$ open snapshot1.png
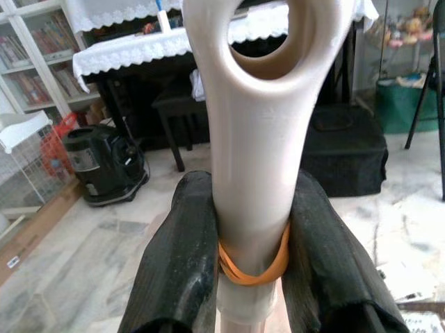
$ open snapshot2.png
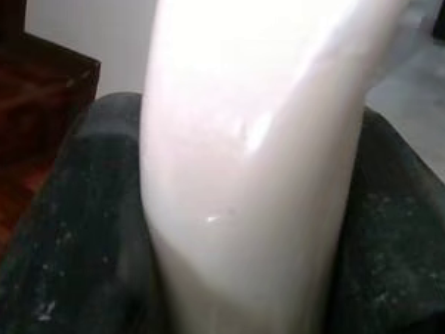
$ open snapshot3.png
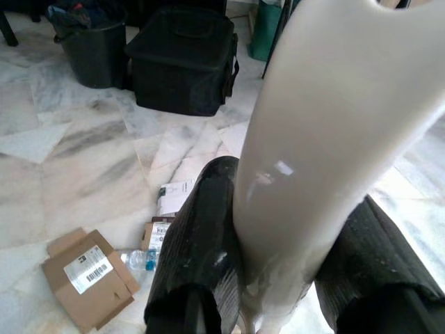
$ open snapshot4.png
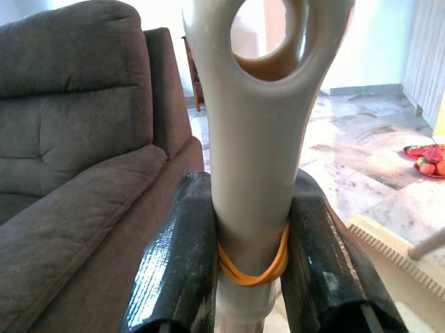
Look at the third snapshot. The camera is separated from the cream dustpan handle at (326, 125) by 74 mm.
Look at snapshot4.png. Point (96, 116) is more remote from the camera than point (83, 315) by 277 mm.
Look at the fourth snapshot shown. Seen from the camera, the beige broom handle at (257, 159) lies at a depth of 59 mm.
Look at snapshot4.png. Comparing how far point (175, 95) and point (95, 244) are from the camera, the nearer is point (95, 244).
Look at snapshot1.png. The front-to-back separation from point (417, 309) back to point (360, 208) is 356 mm.
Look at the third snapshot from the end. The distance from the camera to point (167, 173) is 60 mm.
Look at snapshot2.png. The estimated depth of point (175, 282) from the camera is 63 mm.
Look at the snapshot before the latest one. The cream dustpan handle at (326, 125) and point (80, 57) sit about 1201 mm from each other.
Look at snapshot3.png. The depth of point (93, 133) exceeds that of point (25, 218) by 206 mm.
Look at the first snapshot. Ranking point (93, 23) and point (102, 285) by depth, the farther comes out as point (93, 23).
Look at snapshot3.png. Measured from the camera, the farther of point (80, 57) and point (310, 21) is point (80, 57).
